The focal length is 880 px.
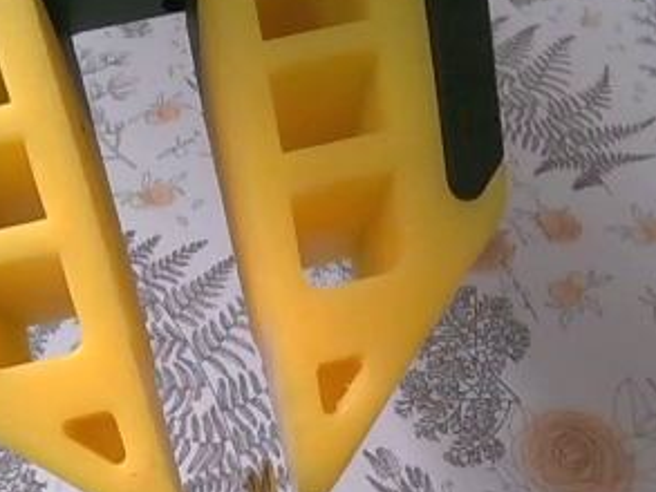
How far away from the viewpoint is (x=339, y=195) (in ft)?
0.292

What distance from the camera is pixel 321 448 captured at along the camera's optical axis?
0.088 meters

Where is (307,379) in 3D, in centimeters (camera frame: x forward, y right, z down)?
(8.7, -0.2, 1.3)

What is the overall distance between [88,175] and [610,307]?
1.045 feet

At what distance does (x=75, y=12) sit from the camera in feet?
0.414

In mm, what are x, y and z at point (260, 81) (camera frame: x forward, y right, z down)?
(84, -6, -15)

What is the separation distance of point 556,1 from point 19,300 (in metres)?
0.480

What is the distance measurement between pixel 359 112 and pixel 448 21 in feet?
0.044

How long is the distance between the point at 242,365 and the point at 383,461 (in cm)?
6.7

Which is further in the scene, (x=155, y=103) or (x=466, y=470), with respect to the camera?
(x=155, y=103)

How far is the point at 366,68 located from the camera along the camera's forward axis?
0.288 feet

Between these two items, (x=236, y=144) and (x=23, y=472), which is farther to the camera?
(x=23, y=472)

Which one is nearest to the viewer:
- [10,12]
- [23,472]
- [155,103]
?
[10,12]

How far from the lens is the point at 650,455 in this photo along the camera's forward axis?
325 millimetres

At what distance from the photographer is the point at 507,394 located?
339 millimetres

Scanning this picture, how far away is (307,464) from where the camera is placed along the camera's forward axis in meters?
0.088

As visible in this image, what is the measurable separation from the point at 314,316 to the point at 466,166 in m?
0.021

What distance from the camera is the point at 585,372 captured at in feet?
1.143

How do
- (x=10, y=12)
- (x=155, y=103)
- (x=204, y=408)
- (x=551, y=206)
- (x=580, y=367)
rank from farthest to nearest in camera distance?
(x=155, y=103)
(x=551, y=206)
(x=580, y=367)
(x=204, y=408)
(x=10, y=12)

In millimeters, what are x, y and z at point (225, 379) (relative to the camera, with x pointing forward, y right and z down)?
(337, -40, 52)

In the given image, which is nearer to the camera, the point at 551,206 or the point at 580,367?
the point at 580,367

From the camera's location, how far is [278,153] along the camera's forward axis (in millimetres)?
85

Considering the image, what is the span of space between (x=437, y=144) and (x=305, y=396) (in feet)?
0.093
